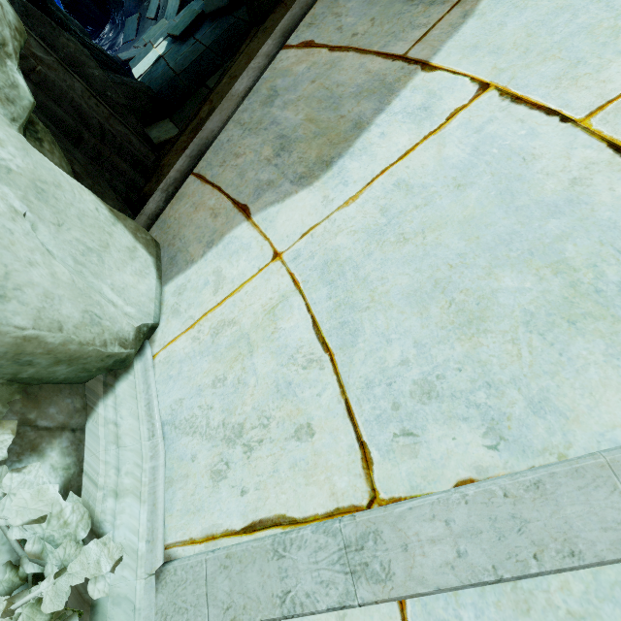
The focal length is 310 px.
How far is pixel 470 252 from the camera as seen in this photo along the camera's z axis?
1.33m

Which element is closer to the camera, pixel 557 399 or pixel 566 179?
pixel 557 399

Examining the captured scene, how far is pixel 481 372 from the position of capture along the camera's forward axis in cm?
114

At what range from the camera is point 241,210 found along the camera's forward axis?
2.11 m

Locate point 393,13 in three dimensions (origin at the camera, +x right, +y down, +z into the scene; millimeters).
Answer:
(606, -2172, 2268)

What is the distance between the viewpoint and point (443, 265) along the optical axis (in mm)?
1355

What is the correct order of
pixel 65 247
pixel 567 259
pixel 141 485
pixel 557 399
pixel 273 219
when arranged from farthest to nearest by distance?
pixel 273 219, pixel 65 247, pixel 141 485, pixel 567 259, pixel 557 399

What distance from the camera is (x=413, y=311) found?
1.33 m

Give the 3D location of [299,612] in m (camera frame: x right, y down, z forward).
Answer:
(-0.04, 1.02, 1.05)

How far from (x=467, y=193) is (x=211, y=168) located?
1946mm

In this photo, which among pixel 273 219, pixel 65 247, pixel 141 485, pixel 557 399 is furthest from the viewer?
pixel 273 219

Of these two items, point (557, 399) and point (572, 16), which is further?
point (572, 16)

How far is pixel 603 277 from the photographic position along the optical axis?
1.09m

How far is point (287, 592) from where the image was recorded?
109 cm

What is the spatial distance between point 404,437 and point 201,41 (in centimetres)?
852

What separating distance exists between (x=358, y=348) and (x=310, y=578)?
84 cm

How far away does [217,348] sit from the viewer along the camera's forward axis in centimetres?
171

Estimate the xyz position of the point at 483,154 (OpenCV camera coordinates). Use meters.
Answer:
(0.83, -0.75, 1.49)

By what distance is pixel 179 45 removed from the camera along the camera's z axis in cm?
697

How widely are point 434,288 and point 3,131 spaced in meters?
2.09

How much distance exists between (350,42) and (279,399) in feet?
8.69

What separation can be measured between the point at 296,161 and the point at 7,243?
5.14 ft

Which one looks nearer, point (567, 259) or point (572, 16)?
point (567, 259)
